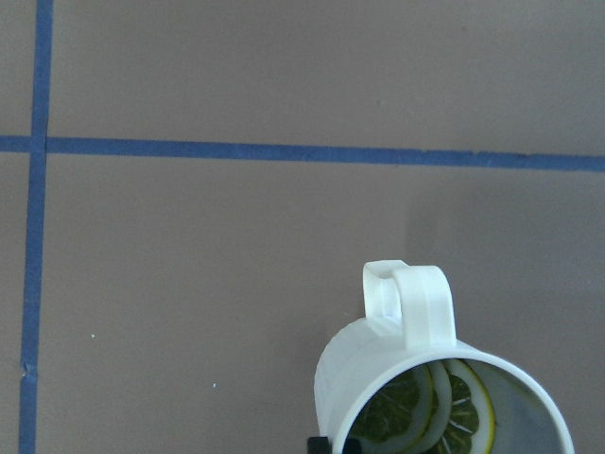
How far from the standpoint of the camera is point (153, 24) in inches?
10.61

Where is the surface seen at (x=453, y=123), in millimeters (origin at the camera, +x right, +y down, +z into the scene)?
(95, -67, 277)

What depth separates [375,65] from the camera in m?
0.28

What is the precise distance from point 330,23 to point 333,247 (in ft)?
0.46

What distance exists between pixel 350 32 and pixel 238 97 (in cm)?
8.1

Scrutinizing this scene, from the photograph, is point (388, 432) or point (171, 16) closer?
point (388, 432)

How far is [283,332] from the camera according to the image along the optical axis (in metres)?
0.27

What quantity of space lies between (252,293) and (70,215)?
0.12 m

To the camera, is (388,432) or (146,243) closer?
(388,432)

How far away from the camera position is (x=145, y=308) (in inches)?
10.48

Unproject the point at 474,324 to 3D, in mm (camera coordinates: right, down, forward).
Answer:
(107, 60, 276)

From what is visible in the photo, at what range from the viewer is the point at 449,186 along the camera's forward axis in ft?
0.91

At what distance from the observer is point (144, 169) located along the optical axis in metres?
0.27

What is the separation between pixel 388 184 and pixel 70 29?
0.22 meters

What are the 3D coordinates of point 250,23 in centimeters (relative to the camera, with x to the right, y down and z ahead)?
(-3.3, -12.8, 27.2)

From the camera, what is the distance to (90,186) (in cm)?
26.6

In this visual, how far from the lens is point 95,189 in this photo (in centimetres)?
26.6

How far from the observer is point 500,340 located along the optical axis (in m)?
0.28

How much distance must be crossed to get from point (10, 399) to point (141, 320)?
0.09 meters

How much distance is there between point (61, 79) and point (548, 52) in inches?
12.01

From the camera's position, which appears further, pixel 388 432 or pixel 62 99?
pixel 62 99
